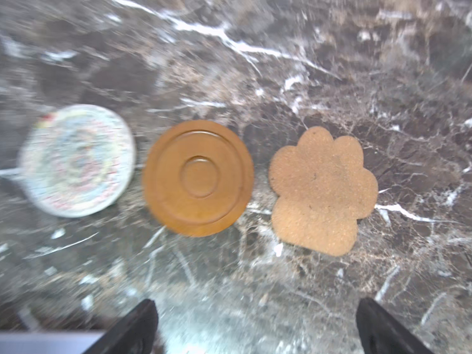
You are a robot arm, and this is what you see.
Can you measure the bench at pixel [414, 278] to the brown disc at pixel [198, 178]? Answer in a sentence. I'd say 24.7 cm.
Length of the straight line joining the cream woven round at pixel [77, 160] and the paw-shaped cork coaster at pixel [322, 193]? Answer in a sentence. They're about 24.7 cm apart.
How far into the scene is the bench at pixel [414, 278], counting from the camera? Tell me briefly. 22.5 cm, roughly.
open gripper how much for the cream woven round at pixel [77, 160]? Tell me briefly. Best guess: 10.9 cm.
